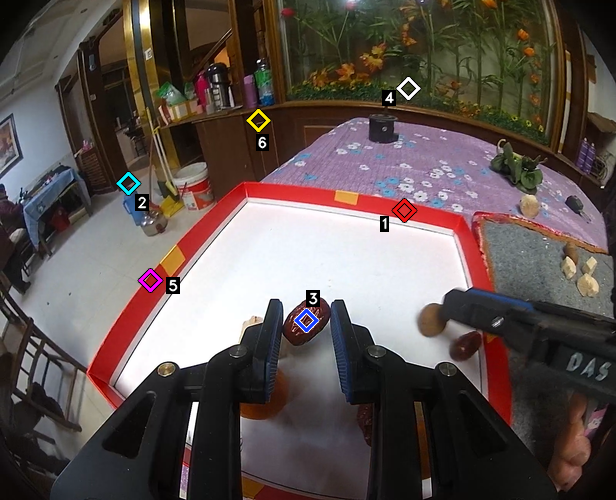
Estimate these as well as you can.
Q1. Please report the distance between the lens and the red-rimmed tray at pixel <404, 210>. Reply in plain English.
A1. The red-rimmed tray at pixel <404, 210> has a depth from the camera of 9.4 inches.

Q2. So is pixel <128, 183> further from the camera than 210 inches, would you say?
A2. no

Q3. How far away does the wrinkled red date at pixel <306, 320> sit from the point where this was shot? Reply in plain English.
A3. Measured from the camera, the wrinkled red date at pixel <306, 320> is 4.5 inches away.

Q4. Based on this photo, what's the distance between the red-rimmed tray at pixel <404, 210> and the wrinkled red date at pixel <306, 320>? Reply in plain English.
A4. A straight line from the red-rimmed tray at pixel <404, 210> to the wrinkled red date at pixel <306, 320> would be 7.2 inches long.

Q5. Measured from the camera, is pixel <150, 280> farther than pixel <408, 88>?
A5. no

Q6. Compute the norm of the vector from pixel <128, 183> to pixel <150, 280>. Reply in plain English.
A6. Going straight from pixel <128, 183> to pixel <150, 280> covers 144.1 inches.

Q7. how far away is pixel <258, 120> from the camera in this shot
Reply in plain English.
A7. The depth of pixel <258, 120> is 50.8 inches.

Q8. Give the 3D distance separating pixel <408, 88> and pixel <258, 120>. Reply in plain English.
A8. Going straight from pixel <408, 88> to pixel <258, 120> covers 36.5 inches.

